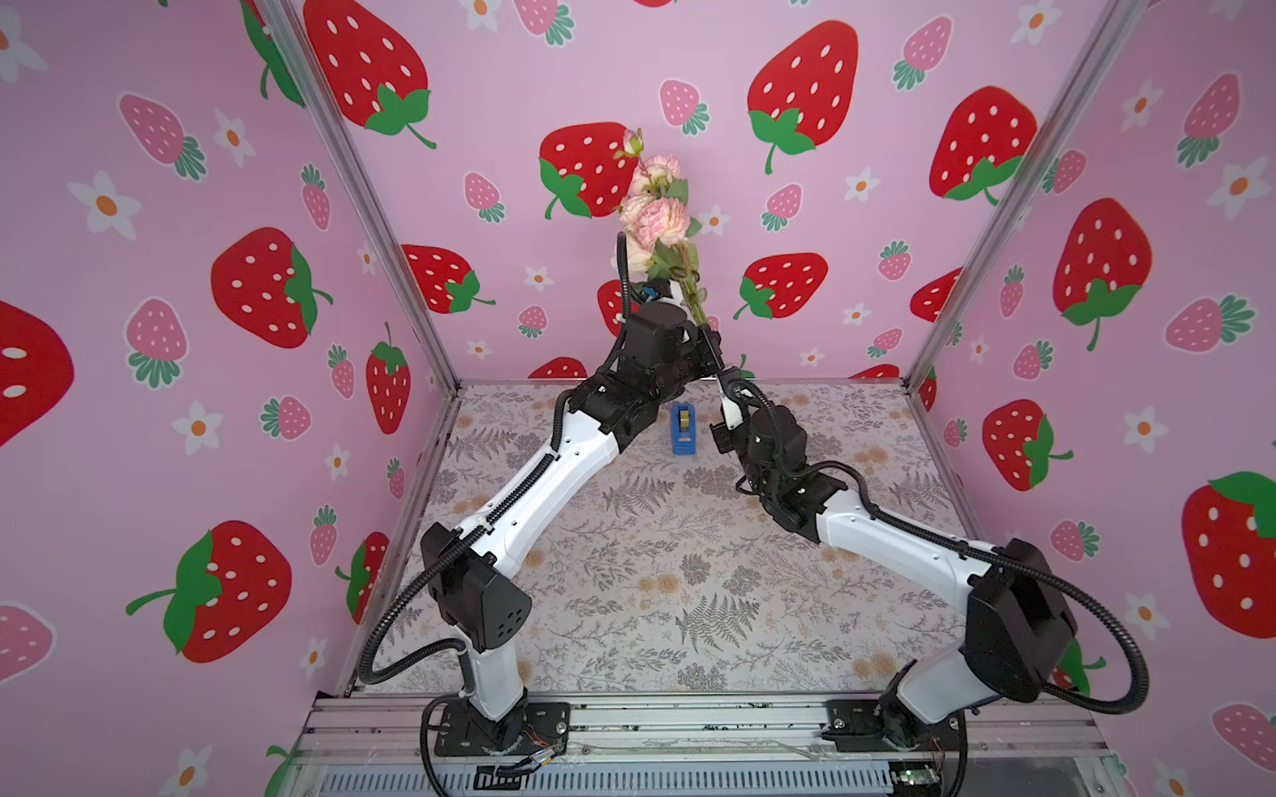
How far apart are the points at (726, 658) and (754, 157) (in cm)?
87.7
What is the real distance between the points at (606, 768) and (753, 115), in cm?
106.2
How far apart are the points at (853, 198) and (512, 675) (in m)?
0.98
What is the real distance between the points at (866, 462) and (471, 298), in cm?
95.3
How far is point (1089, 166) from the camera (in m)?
0.77
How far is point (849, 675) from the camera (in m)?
0.80
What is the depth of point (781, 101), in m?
0.80
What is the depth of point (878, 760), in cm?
72.7
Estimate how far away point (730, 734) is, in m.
0.76
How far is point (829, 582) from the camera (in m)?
0.90
